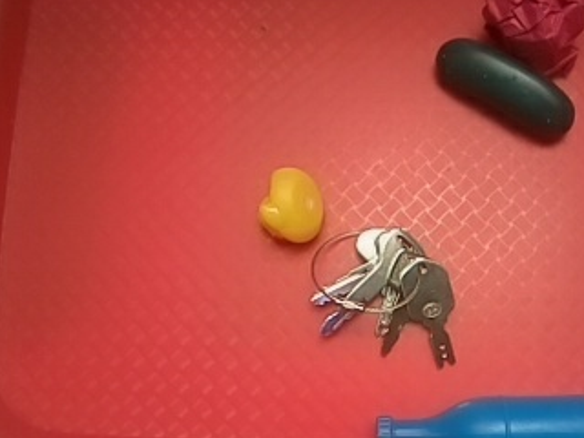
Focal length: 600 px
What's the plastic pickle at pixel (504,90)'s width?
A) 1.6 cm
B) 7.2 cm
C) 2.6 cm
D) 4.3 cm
C)
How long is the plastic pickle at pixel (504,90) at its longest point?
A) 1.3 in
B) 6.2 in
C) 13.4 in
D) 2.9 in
D)
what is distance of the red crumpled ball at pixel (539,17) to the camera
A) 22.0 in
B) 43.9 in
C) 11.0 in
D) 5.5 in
C)
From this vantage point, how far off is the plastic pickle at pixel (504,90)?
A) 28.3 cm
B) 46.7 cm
A)
